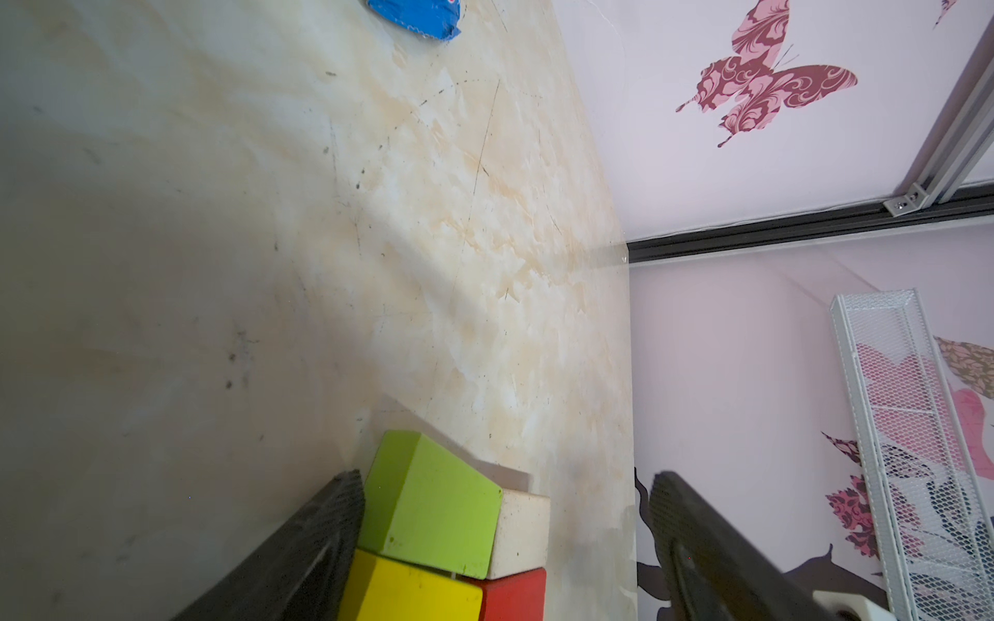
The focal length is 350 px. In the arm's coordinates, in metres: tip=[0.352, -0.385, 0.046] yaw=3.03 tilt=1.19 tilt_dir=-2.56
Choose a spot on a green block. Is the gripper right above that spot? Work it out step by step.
Green block: pixel (430, 501)
Spot straight below the gripper: (440, 482)
Offset right in the picture ≈ -0.004 m
Offset up in the picture ≈ -0.003 m
Picture right, in the arm's axes = (cos(yaw), sin(yaw)) = (cos(3.03), sin(3.03)) = (-0.994, 0.111)
Picture up, in the arm's axes = (-sin(yaw), cos(yaw)) = (-0.111, -0.994)
Move = offset right * picture right + offset up * picture up = -0.004 * (-0.994, 0.111) + (-0.003) * (-0.111, -0.994) = (0.004, 0.003) m
Goal = tip + move = (0.352, -0.385) + (0.004, 0.003) = (0.356, -0.382) m
Distance to move = sqrt(0.004^2 + 0.003^2) = 0.005 m
Lined up (within 0.02 m)? 0.005 < 0.02, so yes
